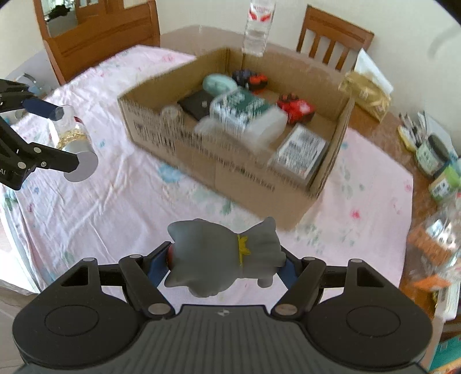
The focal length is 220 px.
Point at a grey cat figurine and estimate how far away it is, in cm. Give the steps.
Position in the image: (222, 256)
Endpoints: (168, 258), (286, 256)
Size in the image = sqrt((286 - 168)^2 + (258 - 256)^2) = 118 px
Real size: about 6.5 cm
Distance from the camera = focal length * real size / size in the image = 220 * 6.5 / 118 = 12.1 cm
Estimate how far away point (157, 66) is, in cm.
39.9
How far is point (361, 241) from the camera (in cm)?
23.2
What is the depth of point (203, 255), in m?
0.110
